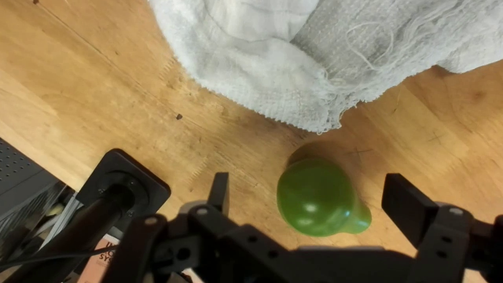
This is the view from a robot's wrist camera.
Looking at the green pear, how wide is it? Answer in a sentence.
It measures about 62 millimetres.
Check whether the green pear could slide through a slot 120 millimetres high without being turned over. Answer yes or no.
Yes.
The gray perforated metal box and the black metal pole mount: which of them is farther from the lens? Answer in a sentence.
The gray perforated metal box is the farther one.
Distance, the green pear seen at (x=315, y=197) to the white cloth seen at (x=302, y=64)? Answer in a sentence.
My estimate is 96 millimetres.
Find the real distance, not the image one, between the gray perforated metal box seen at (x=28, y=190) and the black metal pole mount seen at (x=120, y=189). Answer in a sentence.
They're about 894 millimetres apart.
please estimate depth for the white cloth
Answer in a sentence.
It's roughly 185 millimetres from the lens.
